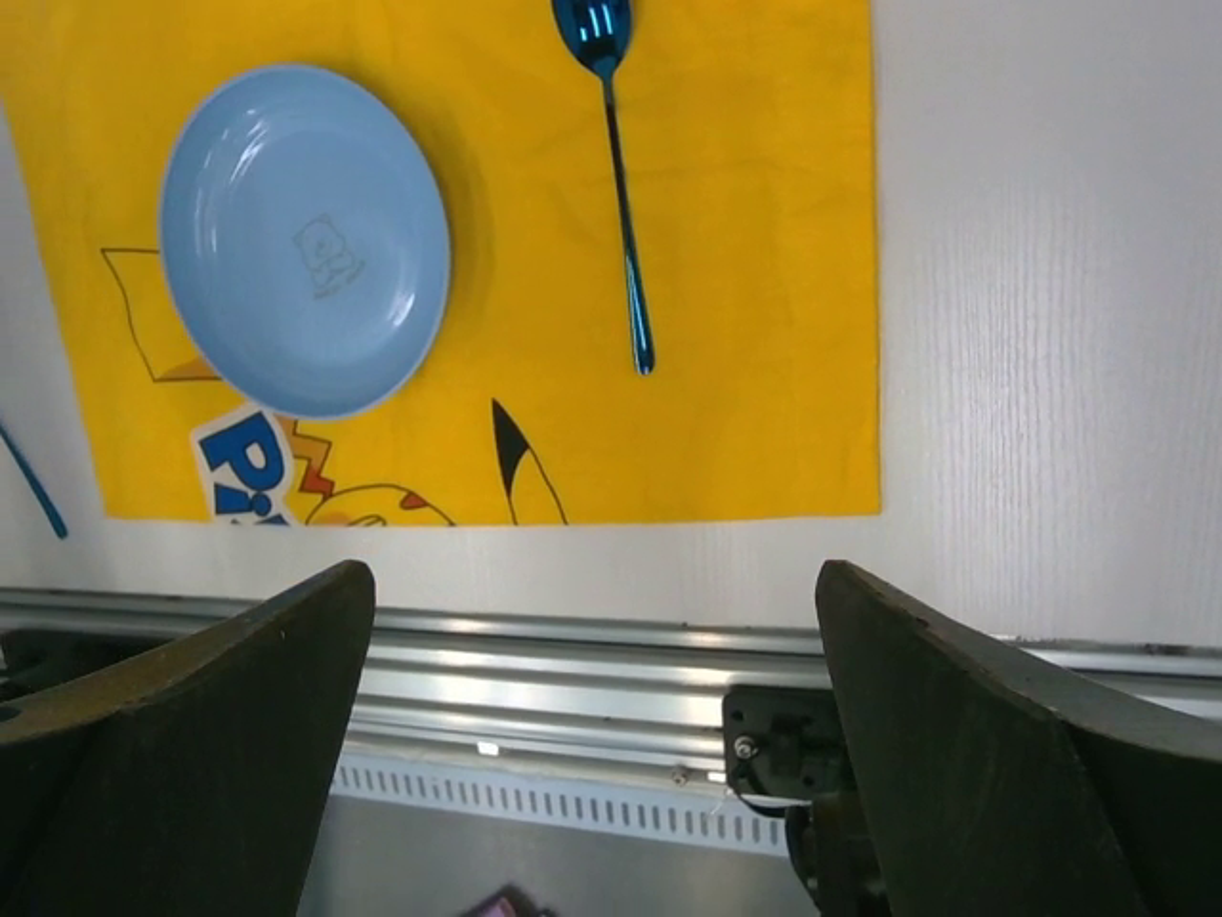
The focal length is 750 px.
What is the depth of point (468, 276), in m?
0.433
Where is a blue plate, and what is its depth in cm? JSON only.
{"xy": [302, 214], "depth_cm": 45.0}
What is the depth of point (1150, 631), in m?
0.381
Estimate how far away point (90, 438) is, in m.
0.549
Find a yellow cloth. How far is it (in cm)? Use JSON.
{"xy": [745, 96], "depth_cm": 36.9}
